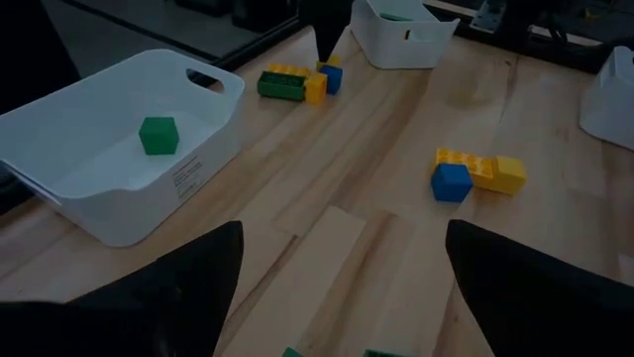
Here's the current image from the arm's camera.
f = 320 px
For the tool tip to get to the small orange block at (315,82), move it 1 inch to the left, 1 inch up and 14 inches forward.
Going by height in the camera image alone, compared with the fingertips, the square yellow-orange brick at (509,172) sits higher.
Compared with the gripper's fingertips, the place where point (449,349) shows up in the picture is lower.
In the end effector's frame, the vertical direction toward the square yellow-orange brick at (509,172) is down.
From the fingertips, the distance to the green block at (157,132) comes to 12 inches.
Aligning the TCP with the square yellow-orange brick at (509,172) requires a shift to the right.
